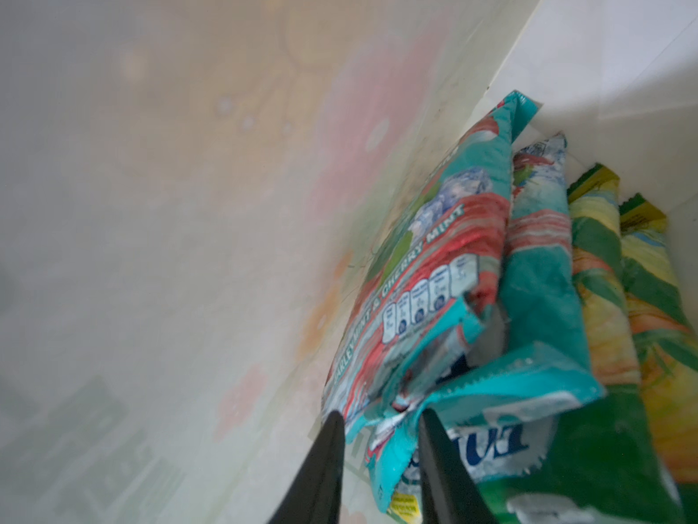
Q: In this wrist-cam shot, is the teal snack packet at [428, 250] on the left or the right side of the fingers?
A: right
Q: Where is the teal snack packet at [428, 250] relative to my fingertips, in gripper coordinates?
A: right by 1.6 cm; up by 4.2 cm; forward by 3.5 cm
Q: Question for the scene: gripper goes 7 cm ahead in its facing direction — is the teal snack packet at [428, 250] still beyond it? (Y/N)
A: N
